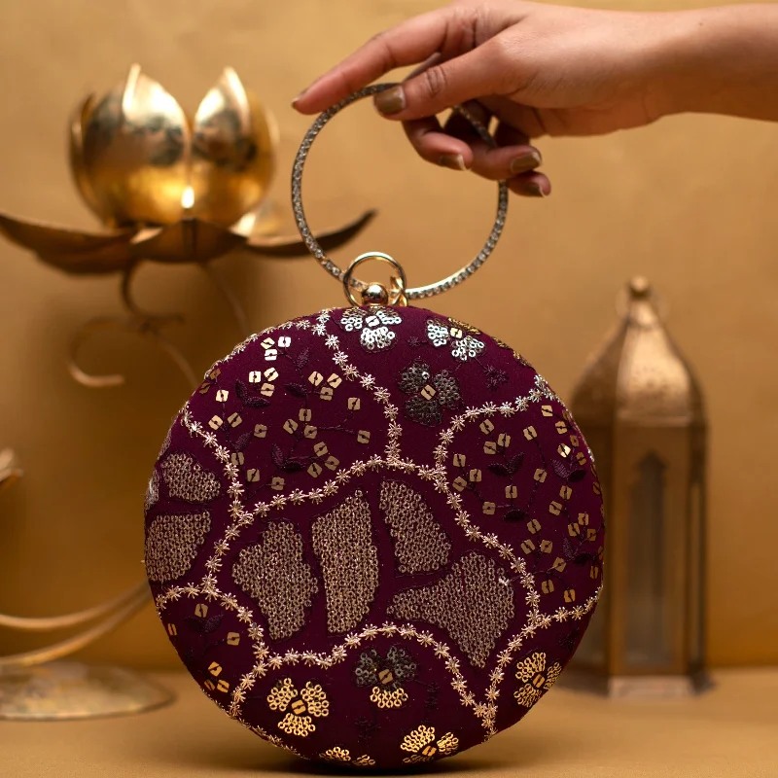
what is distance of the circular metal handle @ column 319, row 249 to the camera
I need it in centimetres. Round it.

It's 71 cm away.

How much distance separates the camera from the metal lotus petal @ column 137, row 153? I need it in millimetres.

The camera is 772 mm from the metal lotus petal @ column 137, row 153.

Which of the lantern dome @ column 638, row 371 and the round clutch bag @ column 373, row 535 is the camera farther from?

the lantern dome

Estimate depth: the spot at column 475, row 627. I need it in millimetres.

Approximately 642 mm.

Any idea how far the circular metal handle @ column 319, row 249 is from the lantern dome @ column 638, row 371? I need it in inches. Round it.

Looks like 8 in.

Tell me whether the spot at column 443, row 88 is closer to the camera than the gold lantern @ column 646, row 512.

Yep

